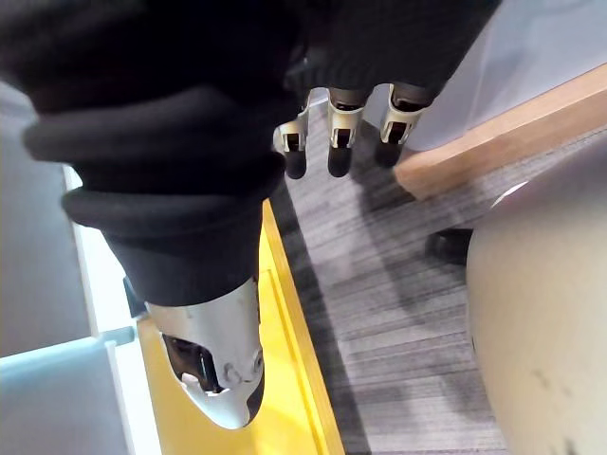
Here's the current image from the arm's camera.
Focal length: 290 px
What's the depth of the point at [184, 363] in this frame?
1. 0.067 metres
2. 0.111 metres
1
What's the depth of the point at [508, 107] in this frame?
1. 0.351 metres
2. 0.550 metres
1
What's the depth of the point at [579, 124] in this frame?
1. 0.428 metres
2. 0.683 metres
1
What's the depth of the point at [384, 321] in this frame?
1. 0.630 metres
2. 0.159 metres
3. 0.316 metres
1
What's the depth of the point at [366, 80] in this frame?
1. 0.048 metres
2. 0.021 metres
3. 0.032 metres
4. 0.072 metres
4
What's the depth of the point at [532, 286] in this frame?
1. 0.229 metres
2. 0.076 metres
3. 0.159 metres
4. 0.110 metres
4
